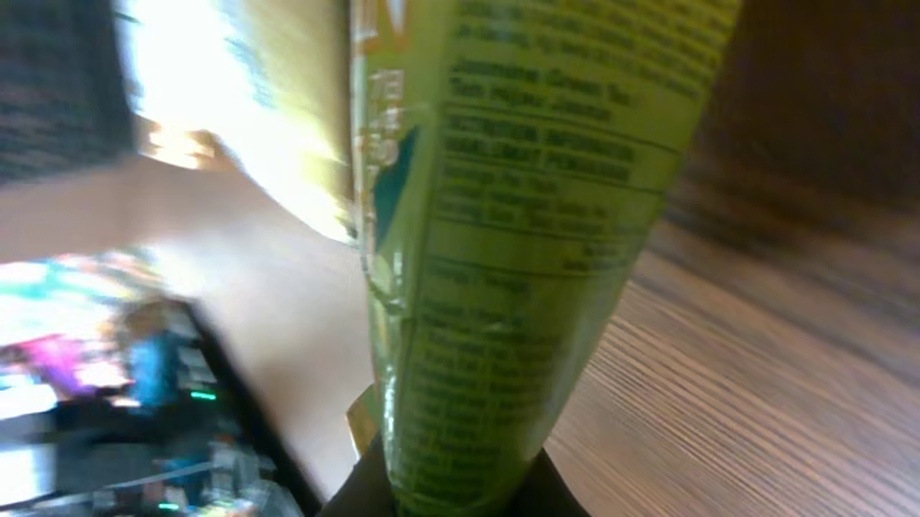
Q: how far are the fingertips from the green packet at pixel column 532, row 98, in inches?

Approximately 2.7 inches.

